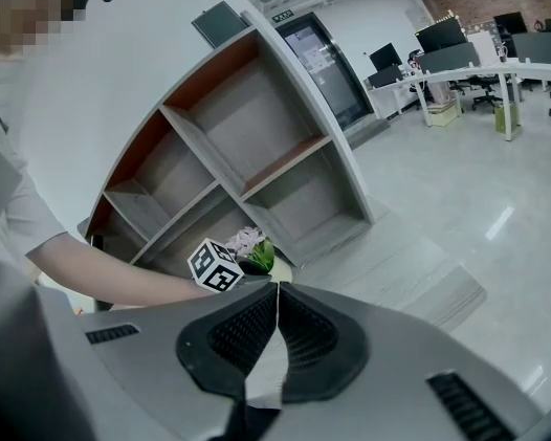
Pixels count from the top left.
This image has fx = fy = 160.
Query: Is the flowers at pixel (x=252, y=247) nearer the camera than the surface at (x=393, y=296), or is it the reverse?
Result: surface at (x=393, y=296)
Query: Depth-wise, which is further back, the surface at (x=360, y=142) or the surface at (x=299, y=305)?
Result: surface at (x=360, y=142)
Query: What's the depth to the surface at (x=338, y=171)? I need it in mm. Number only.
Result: 415
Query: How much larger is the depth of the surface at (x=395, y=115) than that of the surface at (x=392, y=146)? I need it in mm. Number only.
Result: 484
